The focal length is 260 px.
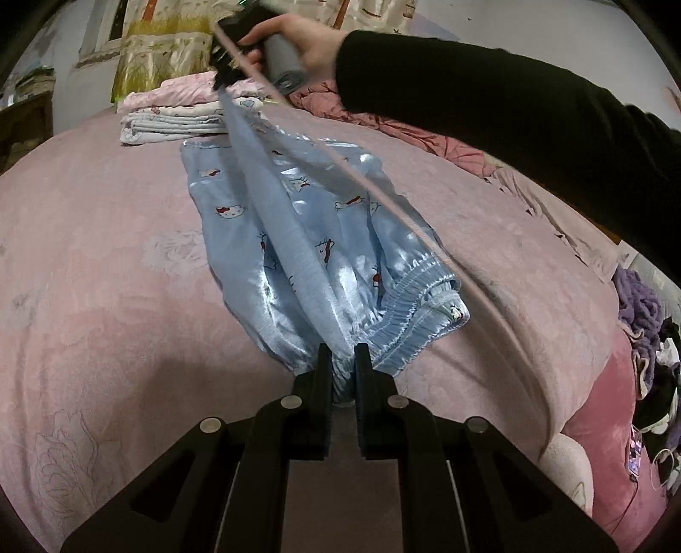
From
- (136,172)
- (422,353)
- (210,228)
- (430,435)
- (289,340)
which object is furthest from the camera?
(136,172)

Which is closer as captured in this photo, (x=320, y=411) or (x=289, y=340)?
(x=320, y=411)

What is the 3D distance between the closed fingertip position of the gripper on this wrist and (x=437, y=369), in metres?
0.07

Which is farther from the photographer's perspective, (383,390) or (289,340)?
(289,340)

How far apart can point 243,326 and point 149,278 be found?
0.246 feet

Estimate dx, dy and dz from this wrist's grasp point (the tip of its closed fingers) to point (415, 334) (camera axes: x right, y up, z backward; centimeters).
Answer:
(4.3, 0.6, -0.9)

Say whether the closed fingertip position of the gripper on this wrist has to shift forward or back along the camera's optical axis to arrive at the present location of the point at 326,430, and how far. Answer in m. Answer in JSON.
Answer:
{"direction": "back", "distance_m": 0.061}

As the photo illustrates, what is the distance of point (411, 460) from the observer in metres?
0.05

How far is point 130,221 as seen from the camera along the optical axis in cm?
17.0

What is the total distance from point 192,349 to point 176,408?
3.3 centimetres

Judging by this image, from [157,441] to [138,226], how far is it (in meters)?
0.17

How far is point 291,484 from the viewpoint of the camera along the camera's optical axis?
0.08 metres

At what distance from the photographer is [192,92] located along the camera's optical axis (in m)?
0.33

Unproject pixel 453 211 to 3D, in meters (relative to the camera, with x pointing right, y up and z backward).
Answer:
(0.189, 0.119, -0.389)

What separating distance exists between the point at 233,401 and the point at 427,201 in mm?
386

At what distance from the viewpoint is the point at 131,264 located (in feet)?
0.46

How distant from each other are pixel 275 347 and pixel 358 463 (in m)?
0.07

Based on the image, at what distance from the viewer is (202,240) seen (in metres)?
0.18

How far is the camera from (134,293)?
0.409 feet

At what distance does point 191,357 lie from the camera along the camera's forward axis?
4.41 inches

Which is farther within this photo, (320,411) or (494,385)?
(494,385)

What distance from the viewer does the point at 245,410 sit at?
102mm

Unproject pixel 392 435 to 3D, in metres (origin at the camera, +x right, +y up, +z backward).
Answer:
(0.016, -0.045, -0.067)

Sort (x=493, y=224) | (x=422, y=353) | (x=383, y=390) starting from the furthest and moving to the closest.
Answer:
(x=493, y=224), (x=422, y=353), (x=383, y=390)

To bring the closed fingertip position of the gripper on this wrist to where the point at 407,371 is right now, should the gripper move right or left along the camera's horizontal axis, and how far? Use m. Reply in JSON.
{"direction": "right", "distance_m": 0.040}

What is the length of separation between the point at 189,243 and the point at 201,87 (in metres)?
0.40

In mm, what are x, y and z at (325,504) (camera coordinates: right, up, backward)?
(-5, -91, -79)
